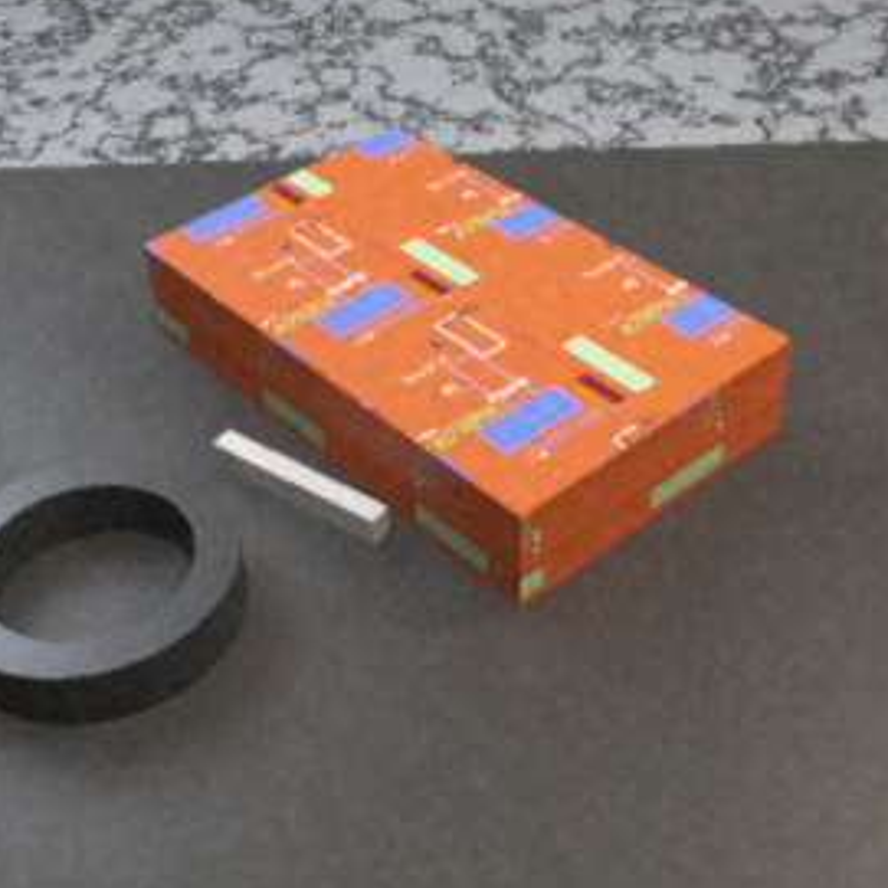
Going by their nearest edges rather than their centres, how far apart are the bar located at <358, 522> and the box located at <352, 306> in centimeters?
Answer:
0.8
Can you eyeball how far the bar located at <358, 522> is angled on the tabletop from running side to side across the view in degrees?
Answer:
36
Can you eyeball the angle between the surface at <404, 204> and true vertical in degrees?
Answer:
90
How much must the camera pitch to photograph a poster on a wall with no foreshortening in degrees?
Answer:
41
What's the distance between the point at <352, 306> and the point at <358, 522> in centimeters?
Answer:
9.0
